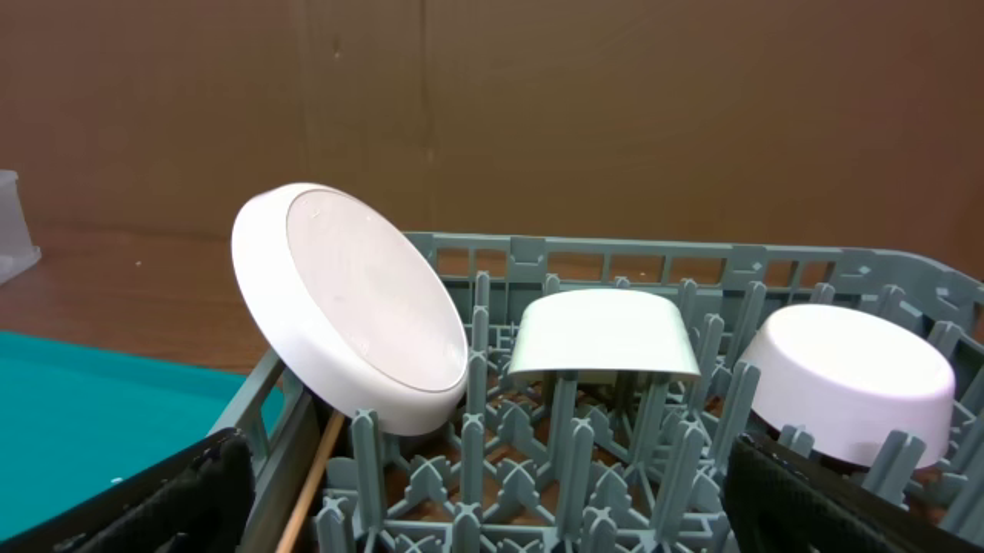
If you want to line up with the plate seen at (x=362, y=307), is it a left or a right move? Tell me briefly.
My answer: left.
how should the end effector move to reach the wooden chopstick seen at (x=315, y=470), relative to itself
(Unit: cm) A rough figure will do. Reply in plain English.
Roughly 10 cm to the left, 15 cm down and 14 cm forward.
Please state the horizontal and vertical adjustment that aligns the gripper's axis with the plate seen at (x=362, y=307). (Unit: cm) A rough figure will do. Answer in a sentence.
To center the plate seen at (x=362, y=307) on the tool axis, the gripper moves 7 cm to the left and 7 cm down.
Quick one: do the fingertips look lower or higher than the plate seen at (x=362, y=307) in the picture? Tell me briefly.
In the picture, the fingertips appear lower than the plate seen at (x=362, y=307).
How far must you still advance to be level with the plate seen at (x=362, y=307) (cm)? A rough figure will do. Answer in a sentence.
It's 18 cm.
